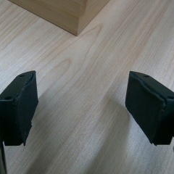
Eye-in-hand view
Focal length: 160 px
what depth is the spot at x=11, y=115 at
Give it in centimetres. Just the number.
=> 6.0
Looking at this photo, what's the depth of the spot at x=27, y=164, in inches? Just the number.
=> 3.3
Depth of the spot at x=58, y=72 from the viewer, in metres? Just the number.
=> 0.115
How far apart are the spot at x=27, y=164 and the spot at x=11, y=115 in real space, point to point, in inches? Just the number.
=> 1.6
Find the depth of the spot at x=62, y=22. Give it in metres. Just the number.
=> 0.128
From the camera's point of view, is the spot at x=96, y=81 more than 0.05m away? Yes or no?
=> Yes
